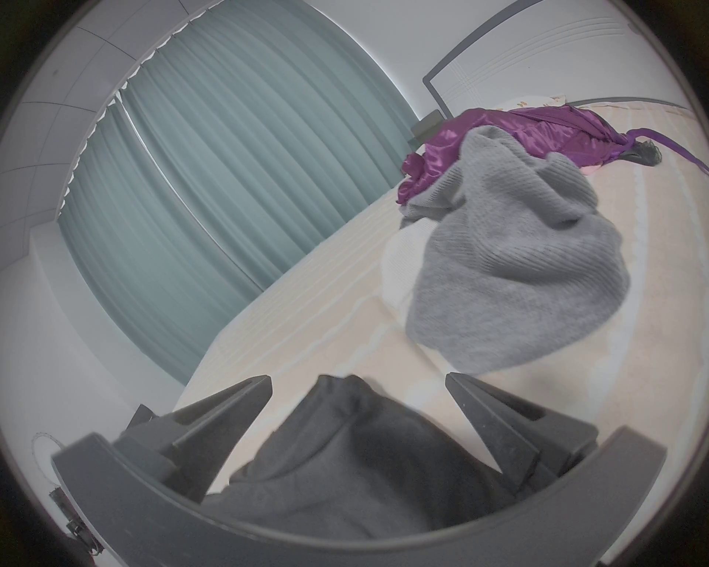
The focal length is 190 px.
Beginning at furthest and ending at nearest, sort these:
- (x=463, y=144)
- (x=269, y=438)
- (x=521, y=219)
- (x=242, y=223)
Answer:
(x=242, y=223) → (x=269, y=438) → (x=463, y=144) → (x=521, y=219)

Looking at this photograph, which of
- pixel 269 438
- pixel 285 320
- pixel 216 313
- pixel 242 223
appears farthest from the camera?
pixel 216 313

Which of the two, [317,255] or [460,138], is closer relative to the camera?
[460,138]

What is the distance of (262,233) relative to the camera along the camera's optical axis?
3.934 feet

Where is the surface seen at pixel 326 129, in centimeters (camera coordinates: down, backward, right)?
(-101.4, -104.0, -17.9)

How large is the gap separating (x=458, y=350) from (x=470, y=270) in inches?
2.00

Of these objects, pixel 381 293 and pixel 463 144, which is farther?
pixel 381 293

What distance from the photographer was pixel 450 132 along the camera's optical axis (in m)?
0.172

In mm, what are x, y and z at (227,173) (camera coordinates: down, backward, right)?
(-727, -1007, -836)

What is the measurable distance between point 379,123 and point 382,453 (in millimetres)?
1610

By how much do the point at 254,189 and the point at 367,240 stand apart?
106.5cm

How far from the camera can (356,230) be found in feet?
2.130

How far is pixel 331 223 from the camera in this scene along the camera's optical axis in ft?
4.163

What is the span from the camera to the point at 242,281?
50.71 inches

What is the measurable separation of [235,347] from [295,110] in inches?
54.91

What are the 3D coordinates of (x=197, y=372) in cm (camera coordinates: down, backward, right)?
(40.4, -67.0, -71.2)

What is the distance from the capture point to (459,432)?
0.265 feet

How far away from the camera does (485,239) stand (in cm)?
9.6

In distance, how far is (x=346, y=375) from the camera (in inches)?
6.63

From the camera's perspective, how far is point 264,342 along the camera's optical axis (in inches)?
14.94

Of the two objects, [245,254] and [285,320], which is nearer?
[285,320]

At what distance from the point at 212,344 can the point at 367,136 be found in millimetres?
1652
